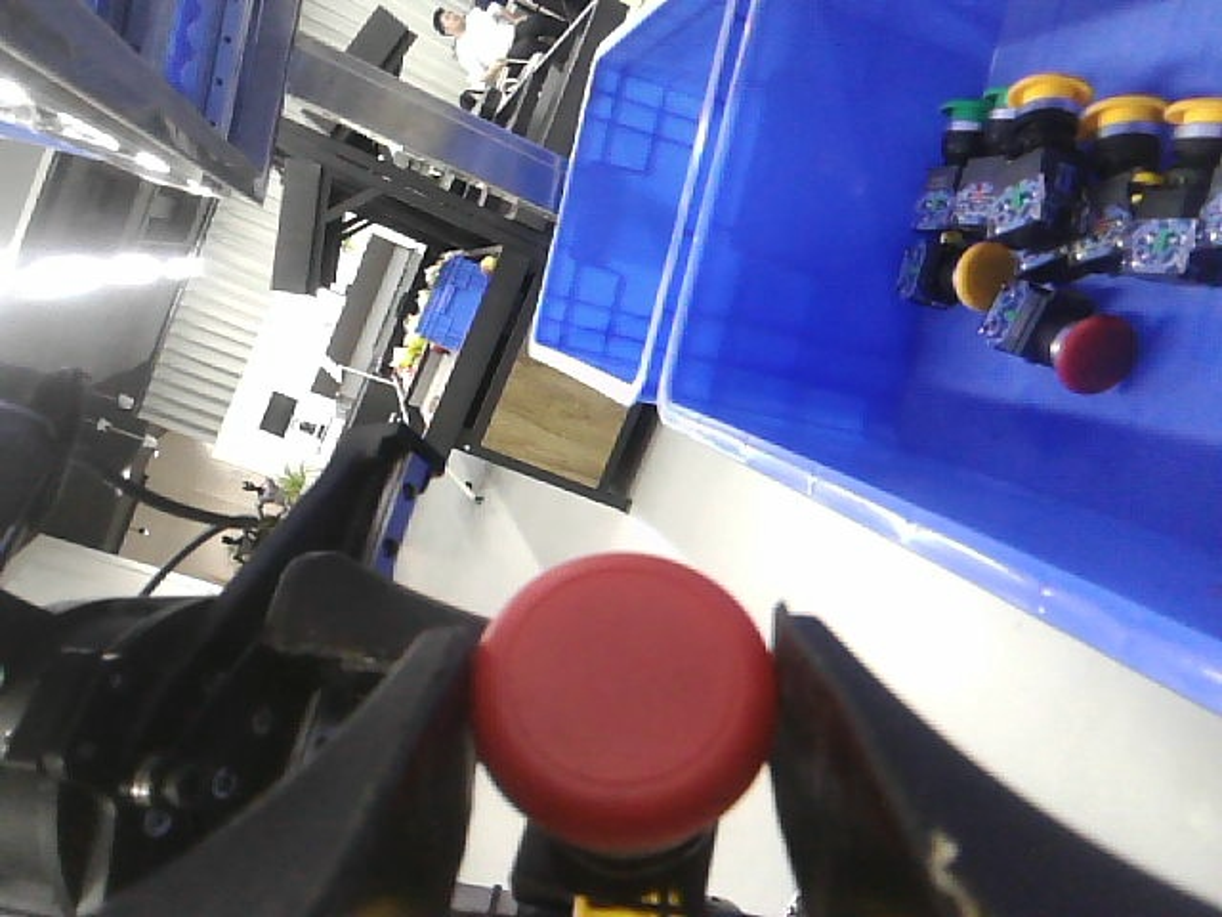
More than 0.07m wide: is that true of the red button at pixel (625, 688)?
nope
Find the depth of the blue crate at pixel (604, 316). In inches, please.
roughly 41.5in
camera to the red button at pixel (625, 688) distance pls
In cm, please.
roughly 9.9cm
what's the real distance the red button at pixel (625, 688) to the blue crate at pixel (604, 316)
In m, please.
roughly 0.970m
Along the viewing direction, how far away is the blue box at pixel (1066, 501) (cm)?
roughly 46.2cm
